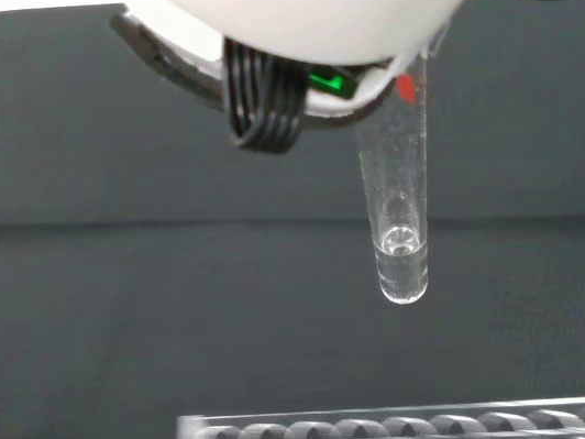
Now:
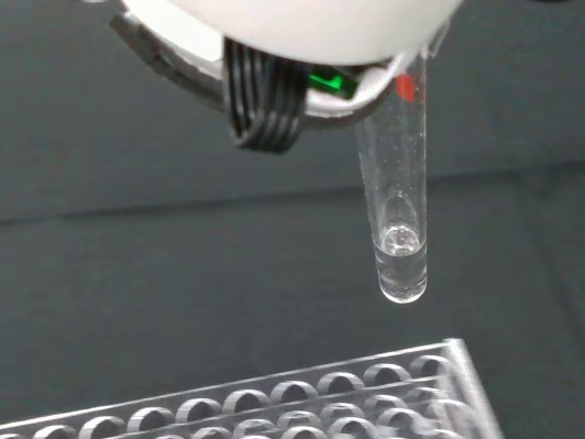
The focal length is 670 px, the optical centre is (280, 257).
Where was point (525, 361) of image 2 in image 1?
out of view
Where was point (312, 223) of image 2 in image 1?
[513, 252]
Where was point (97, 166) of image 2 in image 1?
[292, 175]
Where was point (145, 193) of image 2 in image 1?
[339, 205]
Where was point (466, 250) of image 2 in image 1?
out of view
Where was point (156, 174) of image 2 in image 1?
[349, 188]
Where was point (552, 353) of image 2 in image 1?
out of view
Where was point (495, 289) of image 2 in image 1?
out of view
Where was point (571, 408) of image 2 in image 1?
out of view
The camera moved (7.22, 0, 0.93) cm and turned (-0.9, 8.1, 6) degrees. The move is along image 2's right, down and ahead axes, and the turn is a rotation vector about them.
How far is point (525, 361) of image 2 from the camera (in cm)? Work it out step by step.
In image 1: out of view, so can't triangulate
Depth by eye: about 41.6 cm
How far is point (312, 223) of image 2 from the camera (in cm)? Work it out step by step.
In image 1: (513, 252)
Lens distortion: small
With the camera's turn undone = (513, 252) rotated by (0.9, -8.1, -6) degrees = (409, 223)
Disparity in x = 409 - 312 = 97 px
Pixels from centre = 409 - 280 = 129 px
Depth = (focal length * move right - pixels from centre * move ahead) / disparity = (670 * 7.22 - 129 * 0.93) / 97 = (4837.4 - 119.97) / 97 = 4717.43 / 97 = 48.6 cm
